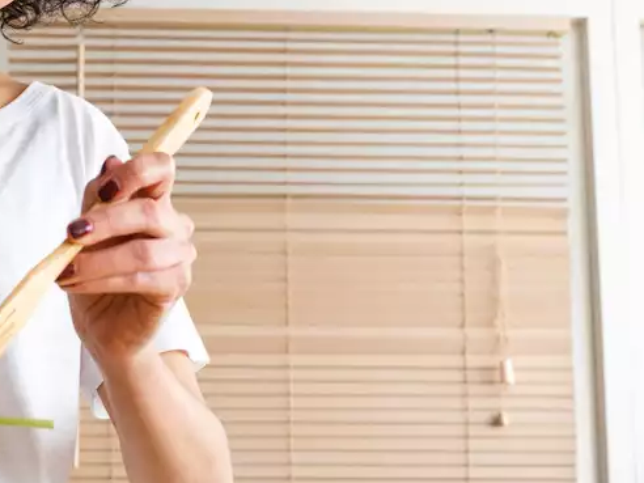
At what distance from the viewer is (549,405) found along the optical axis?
2603mm

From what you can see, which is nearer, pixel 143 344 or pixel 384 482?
pixel 143 344

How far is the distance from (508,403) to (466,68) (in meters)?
0.58

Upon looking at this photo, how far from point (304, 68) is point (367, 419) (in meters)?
0.61

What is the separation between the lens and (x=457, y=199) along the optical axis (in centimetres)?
263

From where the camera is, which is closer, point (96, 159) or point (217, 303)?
point (96, 159)

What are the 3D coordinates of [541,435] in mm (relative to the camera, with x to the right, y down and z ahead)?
(363, 322, 2589)

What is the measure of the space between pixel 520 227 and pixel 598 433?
1.22 ft

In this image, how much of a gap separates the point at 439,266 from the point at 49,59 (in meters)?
0.75

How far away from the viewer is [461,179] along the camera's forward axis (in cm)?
263

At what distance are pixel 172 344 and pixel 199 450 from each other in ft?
0.26

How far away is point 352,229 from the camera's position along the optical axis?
2584 millimetres

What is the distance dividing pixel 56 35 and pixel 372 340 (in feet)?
2.44

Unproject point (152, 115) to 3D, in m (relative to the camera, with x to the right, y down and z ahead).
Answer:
(-0.29, -0.22, 2.58)

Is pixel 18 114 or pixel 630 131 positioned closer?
pixel 18 114

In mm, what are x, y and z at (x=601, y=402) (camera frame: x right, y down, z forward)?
(469, 271, 2634)

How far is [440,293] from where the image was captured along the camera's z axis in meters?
2.59

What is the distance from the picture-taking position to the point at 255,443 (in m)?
2.51

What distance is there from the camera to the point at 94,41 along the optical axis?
2.56 meters

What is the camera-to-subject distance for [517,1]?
2684mm

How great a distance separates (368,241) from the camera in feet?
8.49
